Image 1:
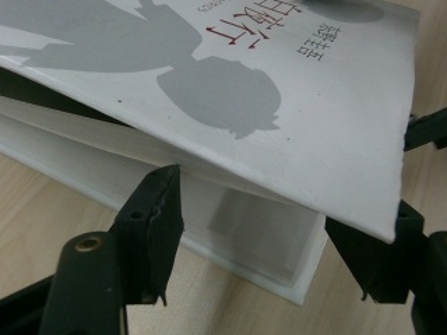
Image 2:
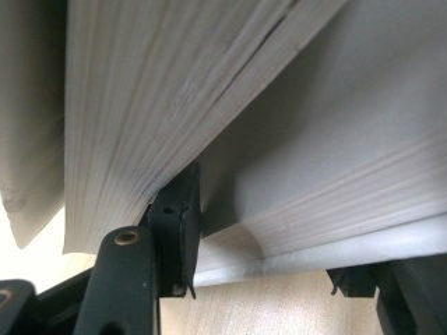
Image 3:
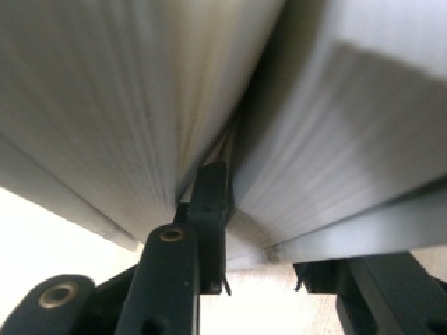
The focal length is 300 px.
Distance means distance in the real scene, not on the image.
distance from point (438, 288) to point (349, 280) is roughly 0.8 inches
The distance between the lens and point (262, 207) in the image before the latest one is 3.0 inches.
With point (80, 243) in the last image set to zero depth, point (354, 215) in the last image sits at -7.8 inches.
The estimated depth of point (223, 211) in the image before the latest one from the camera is 3.5 inches.
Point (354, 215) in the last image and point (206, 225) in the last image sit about 1.4 inches from each other.
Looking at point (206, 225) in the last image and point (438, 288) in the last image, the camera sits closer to point (438, 288) in the last image.
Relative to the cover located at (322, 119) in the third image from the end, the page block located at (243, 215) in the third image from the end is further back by 3.2 inches.
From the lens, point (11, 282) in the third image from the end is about 5.9 inches away.
